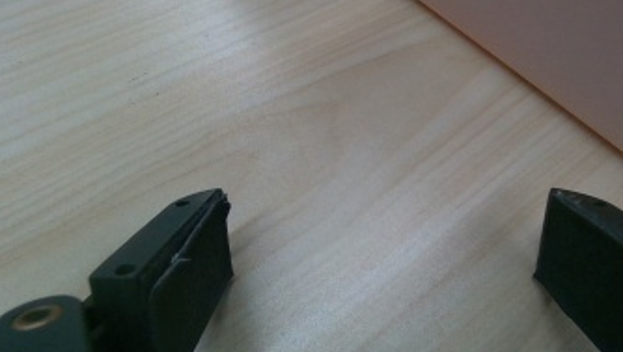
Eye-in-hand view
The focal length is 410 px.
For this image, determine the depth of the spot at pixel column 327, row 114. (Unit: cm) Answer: Around 13.0 centimeters.
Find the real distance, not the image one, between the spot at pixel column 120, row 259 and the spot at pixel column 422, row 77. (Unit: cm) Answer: Around 10.8 centimeters.
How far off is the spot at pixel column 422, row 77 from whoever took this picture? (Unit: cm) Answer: Around 13.6 centimeters.
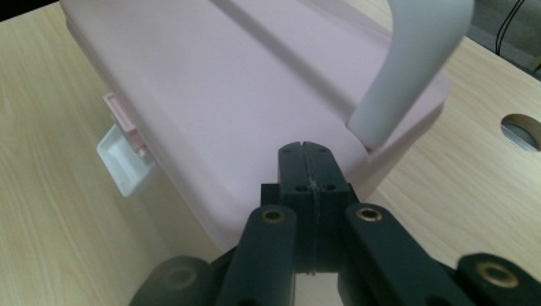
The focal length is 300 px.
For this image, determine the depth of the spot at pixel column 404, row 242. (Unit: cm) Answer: Around 6.1 centimeters.
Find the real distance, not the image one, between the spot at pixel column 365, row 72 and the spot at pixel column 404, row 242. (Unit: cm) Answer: Around 11.8 centimeters.
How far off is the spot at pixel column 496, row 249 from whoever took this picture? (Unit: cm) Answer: Around 25.8 centimeters.
